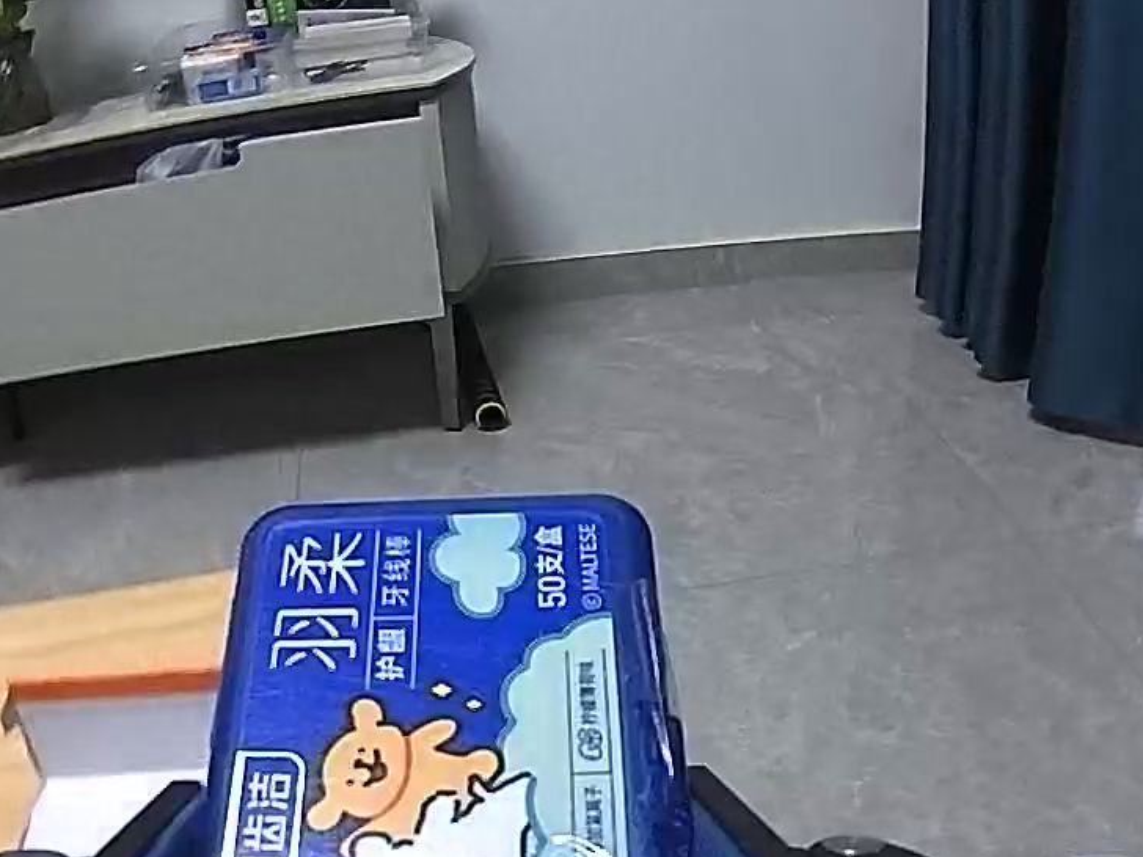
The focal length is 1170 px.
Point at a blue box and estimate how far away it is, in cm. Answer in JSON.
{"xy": [454, 826], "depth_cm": 12.1}
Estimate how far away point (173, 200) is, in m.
1.200
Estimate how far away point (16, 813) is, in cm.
42.6
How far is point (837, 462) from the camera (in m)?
1.315
